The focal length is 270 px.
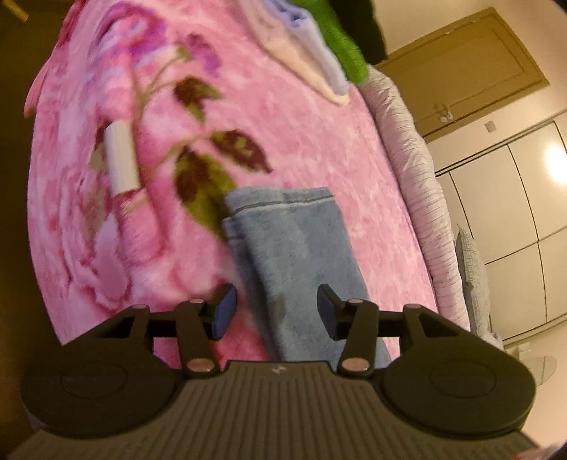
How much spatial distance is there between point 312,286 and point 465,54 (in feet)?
7.414

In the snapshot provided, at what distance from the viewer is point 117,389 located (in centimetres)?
4.5

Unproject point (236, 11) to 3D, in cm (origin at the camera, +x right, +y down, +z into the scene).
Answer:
(-6.7, -32.9, 30.0)

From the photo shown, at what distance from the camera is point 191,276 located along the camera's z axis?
14.8 centimetres

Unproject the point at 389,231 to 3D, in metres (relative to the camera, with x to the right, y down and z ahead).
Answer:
(0.233, 0.011, 0.537)

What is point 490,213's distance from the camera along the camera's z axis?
1646mm

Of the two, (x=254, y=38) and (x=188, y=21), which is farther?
(x=254, y=38)

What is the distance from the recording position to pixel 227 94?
0.224m

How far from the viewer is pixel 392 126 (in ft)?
2.603

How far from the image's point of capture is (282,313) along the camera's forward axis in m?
0.171

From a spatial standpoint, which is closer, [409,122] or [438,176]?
[409,122]

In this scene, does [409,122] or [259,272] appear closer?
[259,272]

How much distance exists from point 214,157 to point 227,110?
0.061 metres

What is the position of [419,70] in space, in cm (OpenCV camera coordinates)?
(109.4, -122.8, 161.1)

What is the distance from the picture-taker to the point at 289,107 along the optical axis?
333 mm

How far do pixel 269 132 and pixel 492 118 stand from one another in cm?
215.9

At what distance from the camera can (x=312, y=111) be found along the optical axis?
1.319 feet

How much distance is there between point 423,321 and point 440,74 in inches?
87.59

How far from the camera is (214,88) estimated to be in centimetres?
21.0

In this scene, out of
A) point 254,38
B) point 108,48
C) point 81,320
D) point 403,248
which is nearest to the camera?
point 108,48

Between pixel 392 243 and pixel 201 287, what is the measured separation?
47.4cm

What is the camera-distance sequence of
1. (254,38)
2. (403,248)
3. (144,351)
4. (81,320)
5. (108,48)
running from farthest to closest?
(403,248)
(254,38)
(81,320)
(108,48)
(144,351)

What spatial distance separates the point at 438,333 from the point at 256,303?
12.0 centimetres
